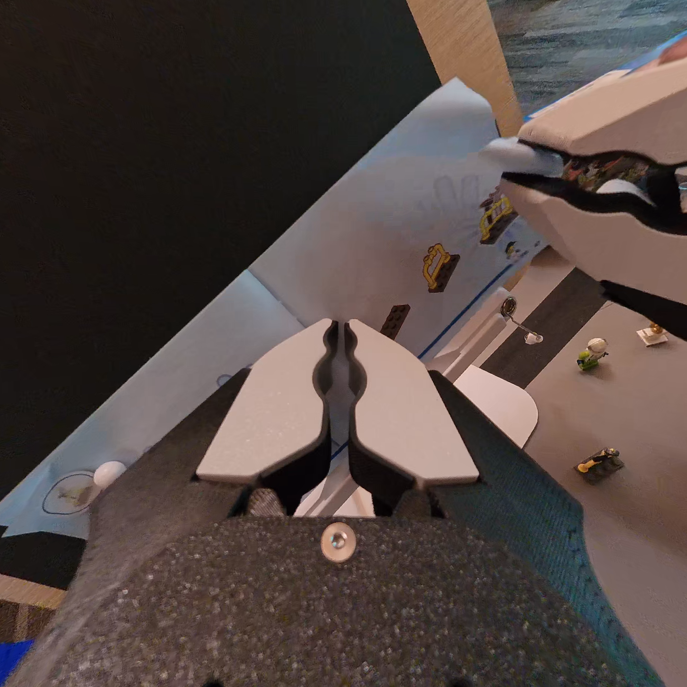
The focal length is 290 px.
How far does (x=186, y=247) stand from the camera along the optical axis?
11.0 cm

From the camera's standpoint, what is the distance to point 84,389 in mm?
108

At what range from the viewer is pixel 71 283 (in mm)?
99

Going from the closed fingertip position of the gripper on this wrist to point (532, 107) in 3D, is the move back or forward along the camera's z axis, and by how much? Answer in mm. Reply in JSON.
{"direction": "forward", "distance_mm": 1434}

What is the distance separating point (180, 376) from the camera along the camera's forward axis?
11.9 cm

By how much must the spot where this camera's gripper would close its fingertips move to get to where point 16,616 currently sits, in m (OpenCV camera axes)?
(-1.429, 1.203, 1.117)

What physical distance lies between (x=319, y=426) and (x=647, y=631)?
0.30 meters

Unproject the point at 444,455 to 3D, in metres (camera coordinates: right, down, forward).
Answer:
(0.024, 0.026, 0.068)

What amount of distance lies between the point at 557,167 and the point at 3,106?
17.7 centimetres

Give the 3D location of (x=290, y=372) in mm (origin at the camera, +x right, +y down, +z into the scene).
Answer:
(-17, 9, 93)

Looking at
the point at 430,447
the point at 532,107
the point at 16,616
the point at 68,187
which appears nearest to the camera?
the point at 430,447

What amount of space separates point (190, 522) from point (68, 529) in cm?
11.4

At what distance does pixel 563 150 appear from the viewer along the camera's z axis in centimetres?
9.5

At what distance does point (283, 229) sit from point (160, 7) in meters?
0.07

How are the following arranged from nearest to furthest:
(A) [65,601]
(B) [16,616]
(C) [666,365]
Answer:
(A) [65,601] → (C) [666,365] → (B) [16,616]

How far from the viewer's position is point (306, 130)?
11.6 centimetres

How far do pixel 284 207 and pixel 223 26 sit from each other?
59mm

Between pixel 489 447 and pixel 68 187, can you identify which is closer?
pixel 489 447

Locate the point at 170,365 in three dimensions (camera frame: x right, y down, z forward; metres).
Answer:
(-0.070, 0.009, 0.117)

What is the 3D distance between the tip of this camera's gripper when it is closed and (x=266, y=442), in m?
0.08

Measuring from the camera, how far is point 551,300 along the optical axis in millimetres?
332

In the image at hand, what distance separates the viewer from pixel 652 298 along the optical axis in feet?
0.35

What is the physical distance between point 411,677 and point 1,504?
153mm

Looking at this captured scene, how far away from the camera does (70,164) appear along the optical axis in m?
0.09

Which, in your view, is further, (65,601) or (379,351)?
(379,351)

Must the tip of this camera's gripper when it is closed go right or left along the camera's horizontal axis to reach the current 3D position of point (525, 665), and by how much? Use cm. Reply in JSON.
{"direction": "right", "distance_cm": 2.5}

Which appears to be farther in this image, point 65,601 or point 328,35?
point 328,35
